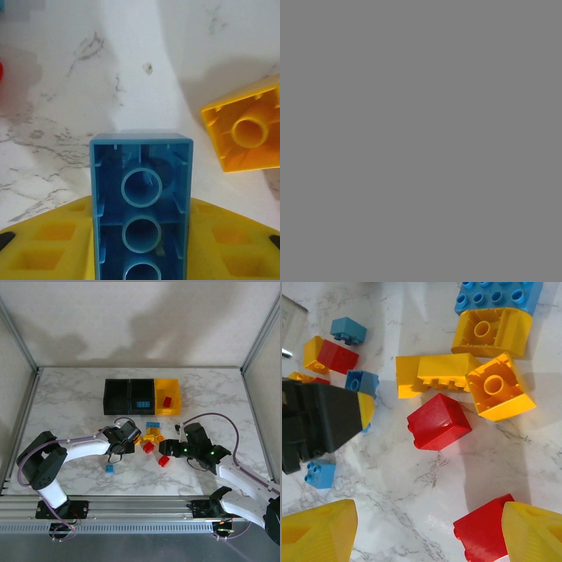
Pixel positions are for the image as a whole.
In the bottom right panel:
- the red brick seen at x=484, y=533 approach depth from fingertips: 4 centimetres
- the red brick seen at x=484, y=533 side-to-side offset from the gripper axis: Right: 4 centimetres
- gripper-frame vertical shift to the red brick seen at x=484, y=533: Down: 5 centimetres
